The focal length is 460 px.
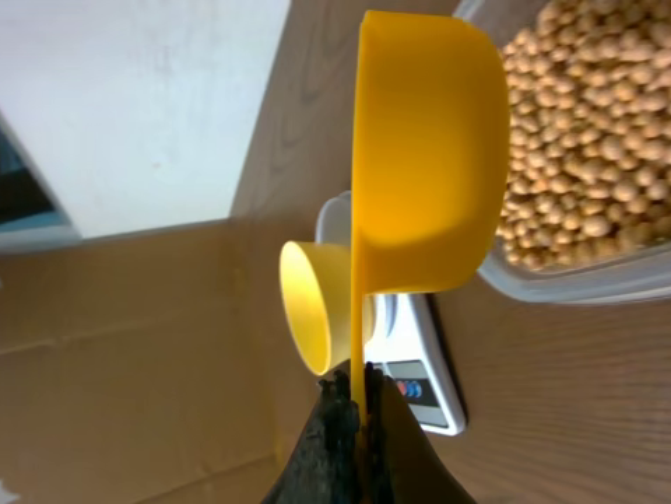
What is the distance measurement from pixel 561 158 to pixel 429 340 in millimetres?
210

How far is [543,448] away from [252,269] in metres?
0.806

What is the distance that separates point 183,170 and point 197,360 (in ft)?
1.557

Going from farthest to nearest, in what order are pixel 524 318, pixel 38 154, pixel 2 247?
pixel 2 247 > pixel 38 154 > pixel 524 318

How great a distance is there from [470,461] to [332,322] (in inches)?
6.02

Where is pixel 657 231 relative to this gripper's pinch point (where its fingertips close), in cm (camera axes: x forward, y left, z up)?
(4.2, -9.8, 4.1)

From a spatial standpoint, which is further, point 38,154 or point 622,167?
point 38,154

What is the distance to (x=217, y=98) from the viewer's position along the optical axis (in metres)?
0.679

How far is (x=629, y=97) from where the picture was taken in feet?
0.463

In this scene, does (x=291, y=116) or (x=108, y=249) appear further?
(x=108, y=249)

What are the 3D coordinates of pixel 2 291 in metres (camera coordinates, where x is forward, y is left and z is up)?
(1.017, 0.739, -0.088)

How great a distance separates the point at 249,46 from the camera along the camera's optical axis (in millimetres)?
582

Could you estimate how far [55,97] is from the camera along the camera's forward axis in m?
0.597

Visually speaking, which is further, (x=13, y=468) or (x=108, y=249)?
(x=108, y=249)

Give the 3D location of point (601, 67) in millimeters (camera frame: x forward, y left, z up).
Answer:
(148, -89, 62)

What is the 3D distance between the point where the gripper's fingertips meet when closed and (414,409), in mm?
313

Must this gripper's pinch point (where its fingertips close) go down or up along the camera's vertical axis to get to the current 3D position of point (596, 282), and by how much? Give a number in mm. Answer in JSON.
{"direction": "up", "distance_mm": 25}

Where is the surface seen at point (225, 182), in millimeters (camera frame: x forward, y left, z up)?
(976, 234, 148)

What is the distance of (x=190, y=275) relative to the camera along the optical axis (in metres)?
1.152

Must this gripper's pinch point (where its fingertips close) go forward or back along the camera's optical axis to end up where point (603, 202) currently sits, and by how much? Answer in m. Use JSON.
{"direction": "forward", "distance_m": 0.057}

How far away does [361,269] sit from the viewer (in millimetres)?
96

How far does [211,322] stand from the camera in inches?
44.58

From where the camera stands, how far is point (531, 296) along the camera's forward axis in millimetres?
161

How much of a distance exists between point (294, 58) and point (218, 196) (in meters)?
0.555

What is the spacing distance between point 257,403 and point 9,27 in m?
0.891

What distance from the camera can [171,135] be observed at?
0.746 metres

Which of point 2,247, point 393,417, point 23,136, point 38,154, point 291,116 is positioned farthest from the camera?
point 2,247
